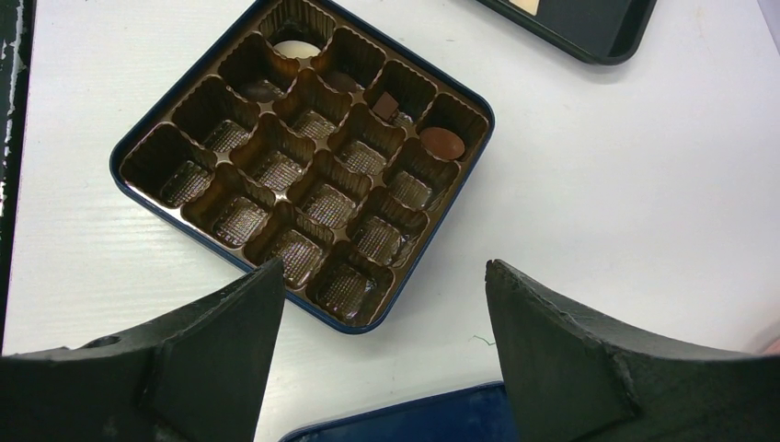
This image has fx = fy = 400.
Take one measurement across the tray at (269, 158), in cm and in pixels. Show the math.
True size ~ 18.3 cm
Edges: (187, 72), (435, 230)
Apparent size = sqrt((435 - 187)**2 + (230 - 72)**2) = 294 px
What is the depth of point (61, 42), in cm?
29.5
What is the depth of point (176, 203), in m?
0.273
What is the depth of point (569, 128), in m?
0.354
